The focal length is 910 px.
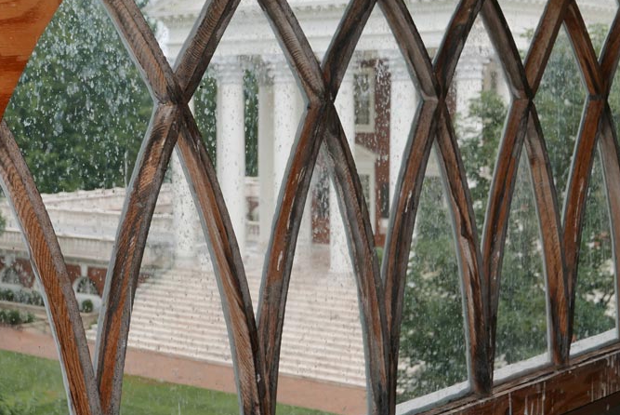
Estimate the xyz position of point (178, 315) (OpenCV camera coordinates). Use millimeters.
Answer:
(-232, 192, 1618)

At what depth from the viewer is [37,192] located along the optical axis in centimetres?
137

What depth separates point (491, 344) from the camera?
2.27 meters

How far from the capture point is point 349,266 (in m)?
1.91

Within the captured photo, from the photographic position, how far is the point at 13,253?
136 cm

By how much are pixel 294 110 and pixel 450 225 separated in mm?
573

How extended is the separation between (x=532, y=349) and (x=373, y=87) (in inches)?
37.5

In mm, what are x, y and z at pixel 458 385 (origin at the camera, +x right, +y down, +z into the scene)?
(360, 431, 2247)

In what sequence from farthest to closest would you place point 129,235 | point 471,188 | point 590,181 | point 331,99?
1. point 590,181
2. point 471,188
3. point 331,99
4. point 129,235

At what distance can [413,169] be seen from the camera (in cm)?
201

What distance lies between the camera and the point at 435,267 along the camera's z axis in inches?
84.6

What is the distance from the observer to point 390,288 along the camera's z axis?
6.43 ft

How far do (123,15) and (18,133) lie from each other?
0.26 m

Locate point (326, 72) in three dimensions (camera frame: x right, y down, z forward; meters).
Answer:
(0.03, -0.27, 1.80)

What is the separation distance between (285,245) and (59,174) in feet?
1.61

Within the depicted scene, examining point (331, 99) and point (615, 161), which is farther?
point (615, 161)

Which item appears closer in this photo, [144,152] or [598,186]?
[144,152]

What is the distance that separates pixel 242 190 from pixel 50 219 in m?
0.42

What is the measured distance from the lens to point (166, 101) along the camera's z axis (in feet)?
5.02

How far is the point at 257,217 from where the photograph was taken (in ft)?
5.73

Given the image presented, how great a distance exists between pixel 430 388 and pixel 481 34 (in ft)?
2.82

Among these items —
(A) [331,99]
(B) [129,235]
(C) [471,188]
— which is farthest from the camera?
(C) [471,188]

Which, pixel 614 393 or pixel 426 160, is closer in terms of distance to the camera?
pixel 426 160
